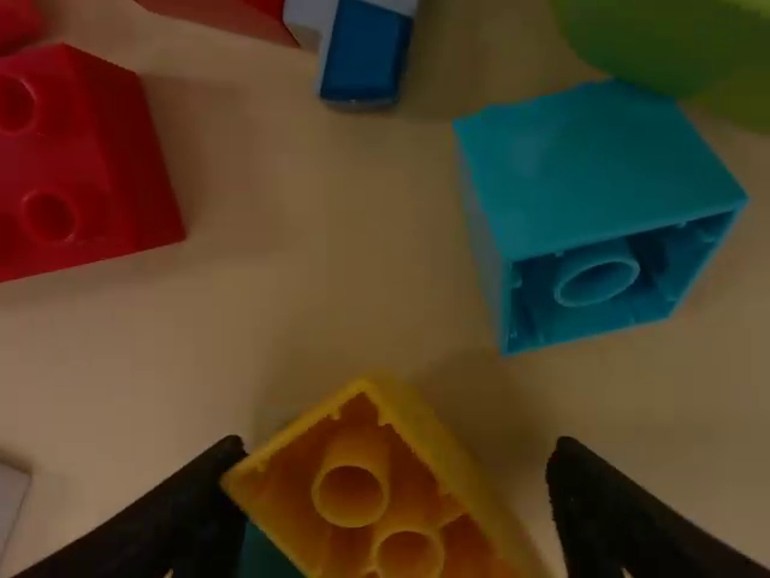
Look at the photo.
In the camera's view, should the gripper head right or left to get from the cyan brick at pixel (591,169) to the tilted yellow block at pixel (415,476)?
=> Left.
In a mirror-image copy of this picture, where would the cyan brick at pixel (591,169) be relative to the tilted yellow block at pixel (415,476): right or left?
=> Left.
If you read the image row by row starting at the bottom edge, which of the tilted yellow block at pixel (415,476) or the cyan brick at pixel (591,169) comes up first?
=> The tilted yellow block.
